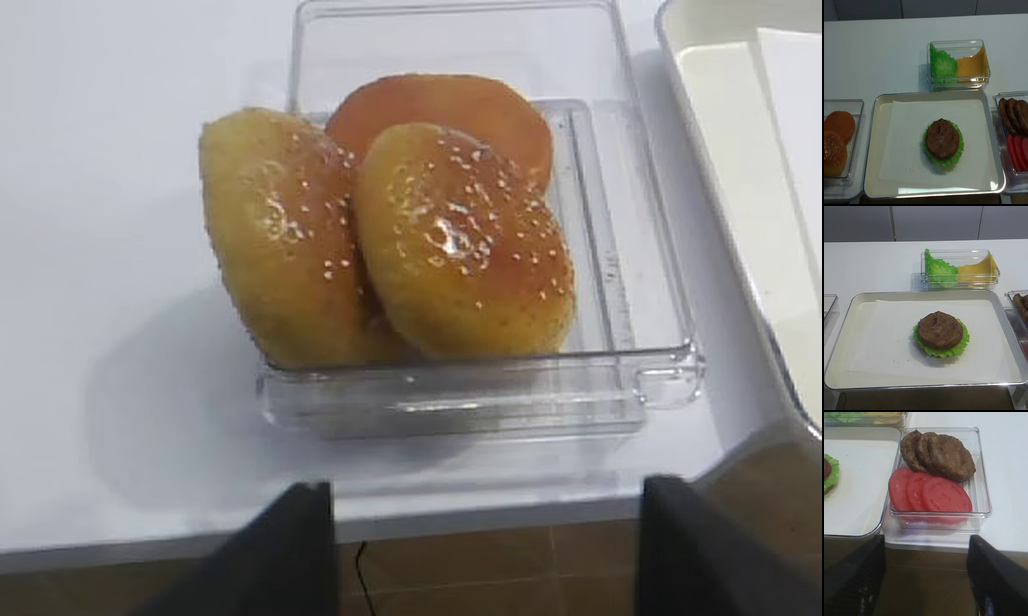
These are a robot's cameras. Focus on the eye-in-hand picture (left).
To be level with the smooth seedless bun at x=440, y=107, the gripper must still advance 270 mm.
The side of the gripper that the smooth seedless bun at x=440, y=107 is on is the left.
